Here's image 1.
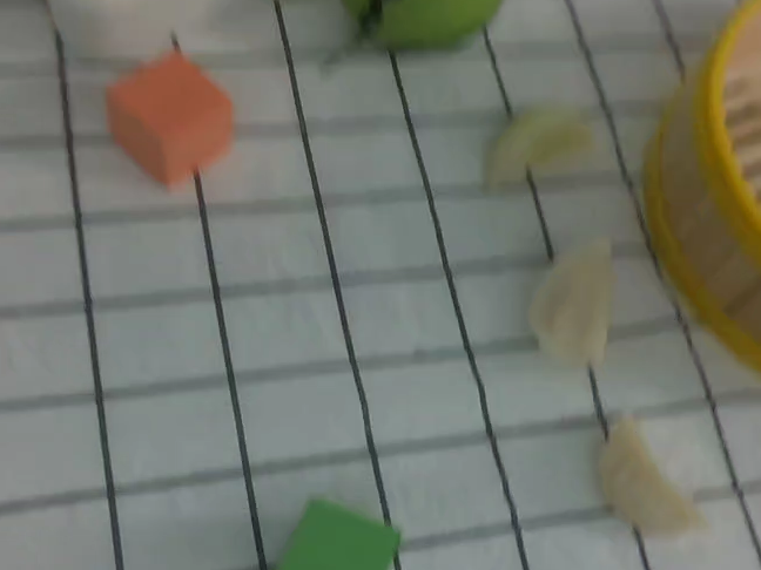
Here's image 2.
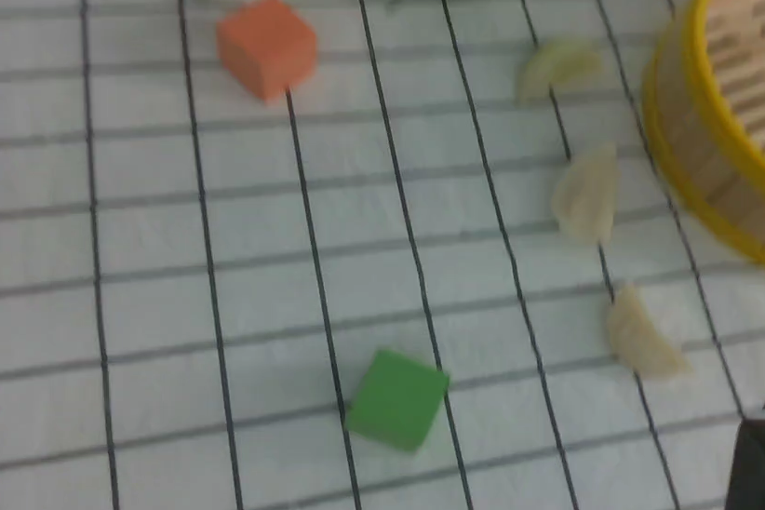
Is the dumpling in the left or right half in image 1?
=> right
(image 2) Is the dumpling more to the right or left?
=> right
